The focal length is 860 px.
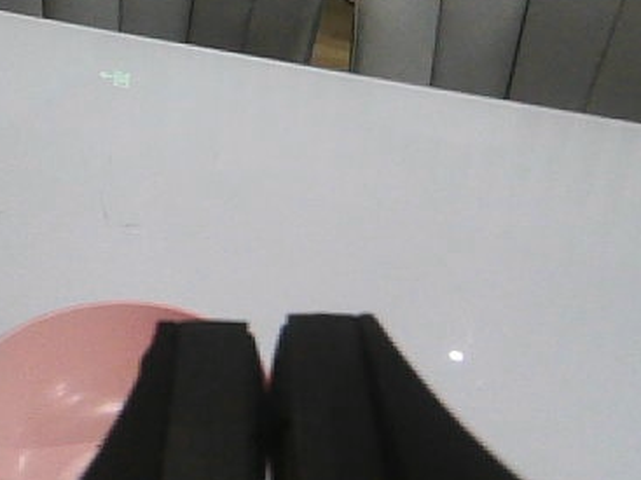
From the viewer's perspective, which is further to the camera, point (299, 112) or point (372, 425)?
point (299, 112)

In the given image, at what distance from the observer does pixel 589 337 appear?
55.4 centimetres

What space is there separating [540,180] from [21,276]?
432mm

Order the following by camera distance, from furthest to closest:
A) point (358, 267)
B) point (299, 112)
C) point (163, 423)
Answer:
point (299, 112), point (358, 267), point (163, 423)

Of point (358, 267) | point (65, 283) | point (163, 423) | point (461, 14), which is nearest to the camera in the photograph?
point (163, 423)

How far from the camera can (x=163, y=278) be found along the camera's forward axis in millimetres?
546

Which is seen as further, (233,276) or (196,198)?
(196,198)

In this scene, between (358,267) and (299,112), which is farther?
(299,112)

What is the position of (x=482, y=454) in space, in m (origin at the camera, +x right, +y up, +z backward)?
(0.015, -0.019, -0.083)

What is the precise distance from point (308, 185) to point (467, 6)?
693mm

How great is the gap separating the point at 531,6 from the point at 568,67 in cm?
10.4

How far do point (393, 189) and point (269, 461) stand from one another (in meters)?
0.605

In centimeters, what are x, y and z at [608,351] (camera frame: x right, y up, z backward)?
(17.1, -6.5, -54.4)

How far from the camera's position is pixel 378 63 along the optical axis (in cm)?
123.9

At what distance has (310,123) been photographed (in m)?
0.788

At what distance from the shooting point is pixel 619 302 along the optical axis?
0.592 meters

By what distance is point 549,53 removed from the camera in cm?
126.2

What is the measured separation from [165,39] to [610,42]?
2.277ft

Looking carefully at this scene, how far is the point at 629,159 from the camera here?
0.796 metres

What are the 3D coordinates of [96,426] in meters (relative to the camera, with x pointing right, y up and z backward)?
(-0.101, -0.084, -0.392)

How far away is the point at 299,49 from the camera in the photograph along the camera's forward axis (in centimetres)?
127.4

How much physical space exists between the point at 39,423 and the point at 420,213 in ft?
1.194

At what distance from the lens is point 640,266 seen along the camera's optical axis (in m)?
0.636
